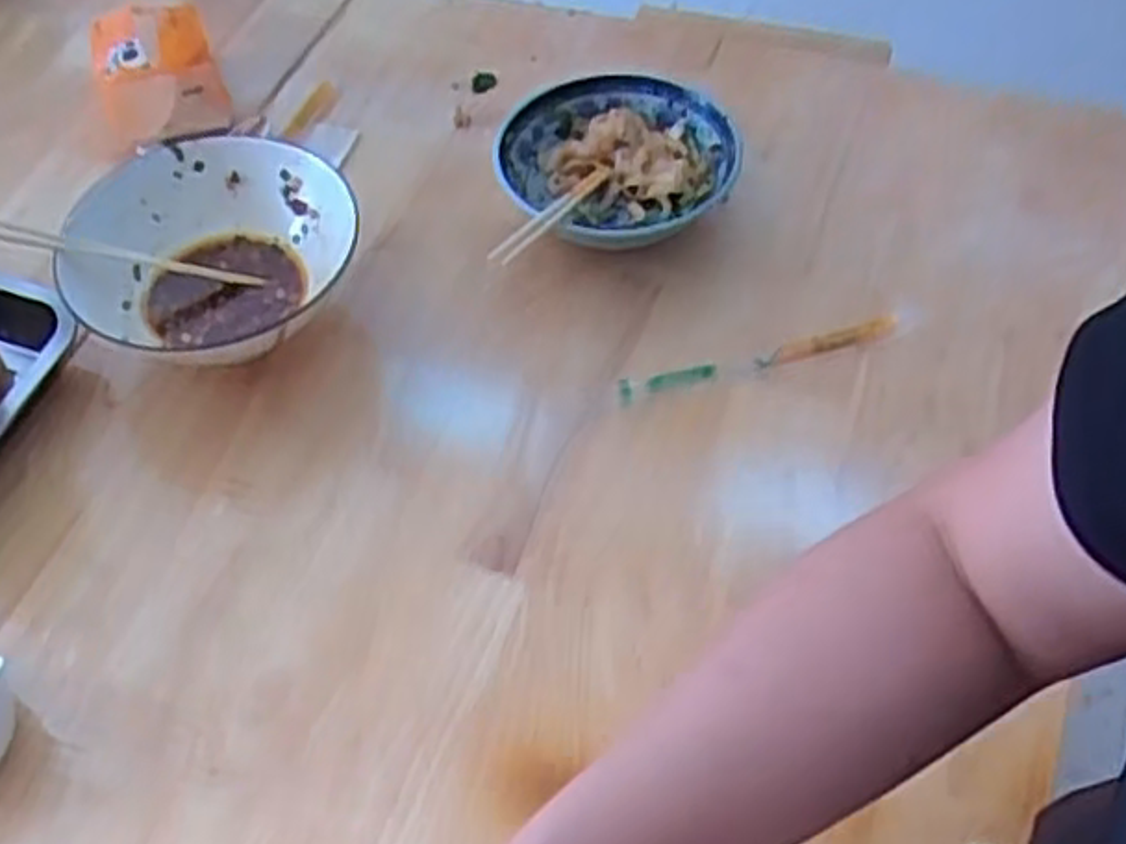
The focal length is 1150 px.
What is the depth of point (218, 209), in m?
0.751
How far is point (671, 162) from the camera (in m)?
0.802
